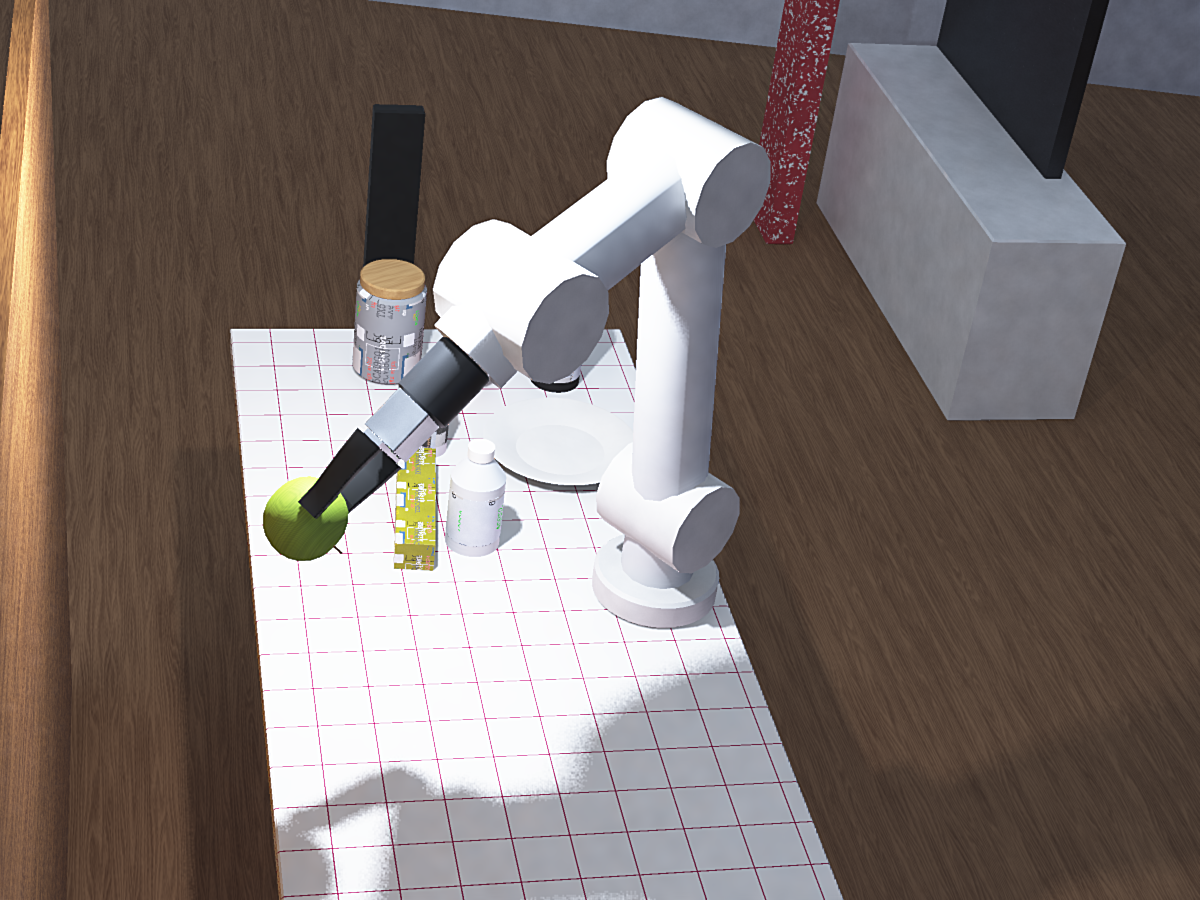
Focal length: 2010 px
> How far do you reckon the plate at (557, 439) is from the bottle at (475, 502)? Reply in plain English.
From the plate at (557, 439) to the bottle at (475, 502) it is 0.28 m.
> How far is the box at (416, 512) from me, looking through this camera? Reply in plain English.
Seen from the camera, the box at (416, 512) lies at a depth of 2.30 m.
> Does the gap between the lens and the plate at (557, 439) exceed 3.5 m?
Nope.
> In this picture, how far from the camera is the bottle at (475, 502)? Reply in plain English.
Relative to the camera, the bottle at (475, 502) sits at a depth of 2.26 m.
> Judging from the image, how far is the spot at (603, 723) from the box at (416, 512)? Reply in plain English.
A string stretched from the spot at (603, 723) to the box at (416, 512) would measure 0.36 m.
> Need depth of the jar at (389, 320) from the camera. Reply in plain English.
From where the picture was taken, the jar at (389, 320) is about 2.52 m away.
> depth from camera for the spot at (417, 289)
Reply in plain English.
Seen from the camera, the spot at (417, 289) lies at a depth of 2.52 m.
